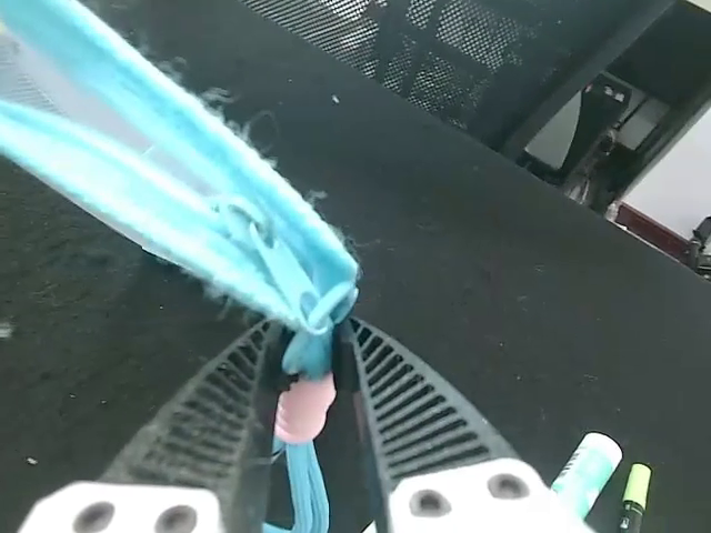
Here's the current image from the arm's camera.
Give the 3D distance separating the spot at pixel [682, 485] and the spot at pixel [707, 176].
~1.29 m
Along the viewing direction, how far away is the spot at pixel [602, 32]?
~0.38 m
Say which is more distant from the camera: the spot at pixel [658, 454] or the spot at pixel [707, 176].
the spot at pixel [707, 176]
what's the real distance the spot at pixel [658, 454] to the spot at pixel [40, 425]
~0.34 m
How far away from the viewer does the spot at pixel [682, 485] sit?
~0.29 m
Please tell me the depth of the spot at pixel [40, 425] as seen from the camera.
~0.22 m
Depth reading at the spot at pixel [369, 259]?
~0.34 m
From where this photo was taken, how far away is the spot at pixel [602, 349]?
~0.35 m
